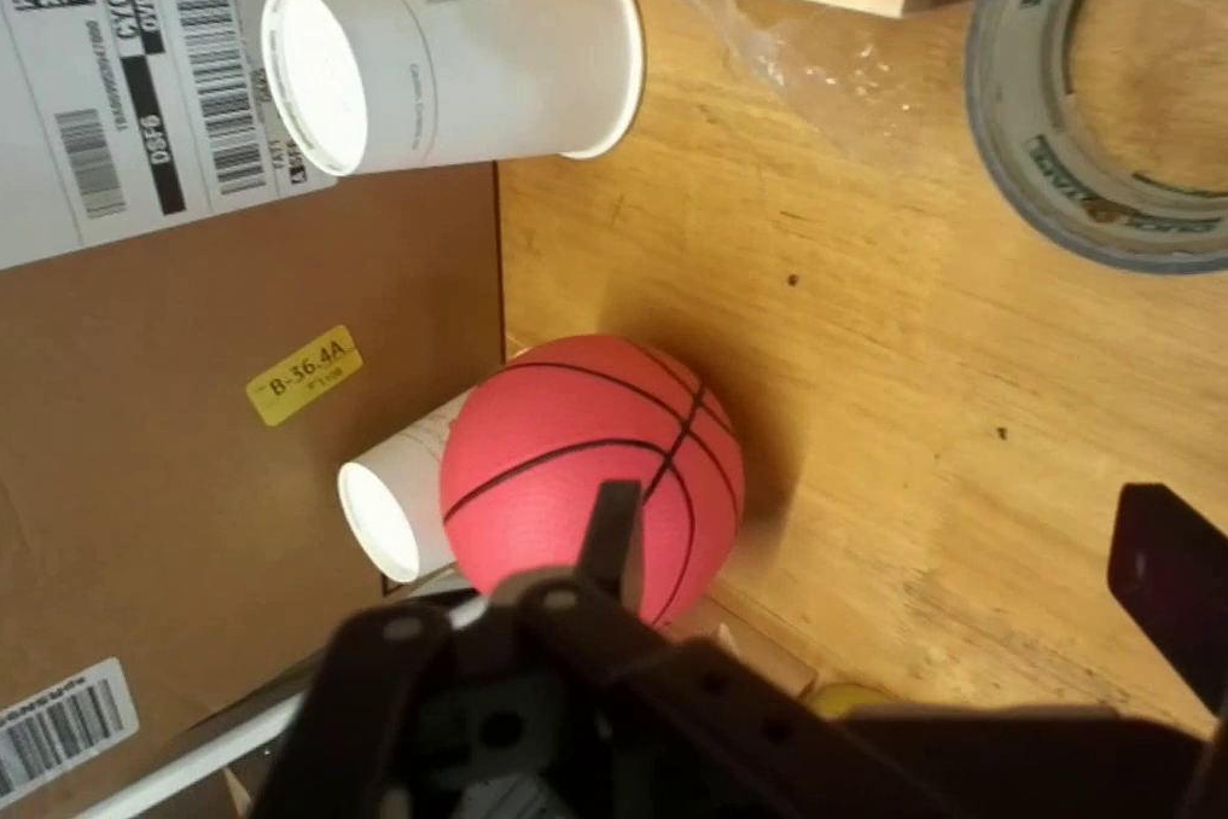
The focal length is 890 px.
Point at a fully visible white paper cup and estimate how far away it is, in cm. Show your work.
Location: (457, 64)
Opposite edges: (266, 73), (643, 45)
Size in the image = √((643 − 266)² + (73 − 45)²) = 378 px
Physical size ≈ 13.0 cm
Depth = focal length × physical size / size in the image = 890 × 13.0 / 378 = 30.6 cm
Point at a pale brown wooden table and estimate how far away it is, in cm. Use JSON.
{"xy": [903, 336], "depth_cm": 30.4}
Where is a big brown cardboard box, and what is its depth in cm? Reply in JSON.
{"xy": [216, 433], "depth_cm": 35.3}
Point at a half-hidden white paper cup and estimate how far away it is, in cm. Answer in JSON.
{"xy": [408, 482], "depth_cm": 37.4}
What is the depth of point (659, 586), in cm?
31.3
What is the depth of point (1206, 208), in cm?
21.4
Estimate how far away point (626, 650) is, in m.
0.101
